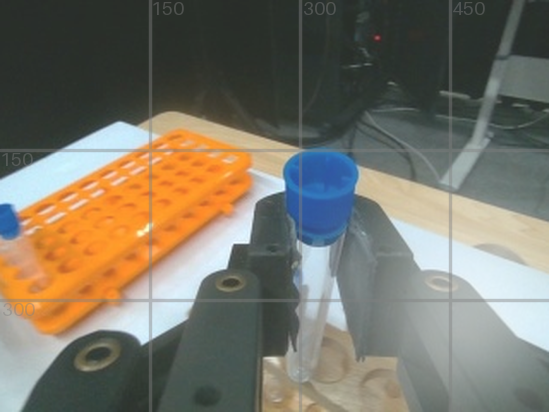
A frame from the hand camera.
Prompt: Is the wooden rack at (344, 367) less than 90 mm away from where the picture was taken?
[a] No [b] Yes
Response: a

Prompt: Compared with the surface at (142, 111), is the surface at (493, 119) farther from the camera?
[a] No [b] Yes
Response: b

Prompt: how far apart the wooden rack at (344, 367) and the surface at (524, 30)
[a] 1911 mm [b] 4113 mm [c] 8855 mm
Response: a

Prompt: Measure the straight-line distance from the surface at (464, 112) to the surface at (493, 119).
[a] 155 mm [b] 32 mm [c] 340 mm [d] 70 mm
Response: a

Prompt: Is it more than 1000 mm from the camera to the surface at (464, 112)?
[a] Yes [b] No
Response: a

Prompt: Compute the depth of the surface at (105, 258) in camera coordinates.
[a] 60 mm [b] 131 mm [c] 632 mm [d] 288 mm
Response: d

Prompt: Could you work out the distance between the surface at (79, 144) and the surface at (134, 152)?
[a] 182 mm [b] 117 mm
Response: a

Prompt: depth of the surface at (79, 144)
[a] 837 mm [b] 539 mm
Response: b

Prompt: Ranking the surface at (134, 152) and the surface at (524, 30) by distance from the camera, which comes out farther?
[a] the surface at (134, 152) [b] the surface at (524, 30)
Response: b

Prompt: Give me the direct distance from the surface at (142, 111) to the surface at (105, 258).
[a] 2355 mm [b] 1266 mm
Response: b

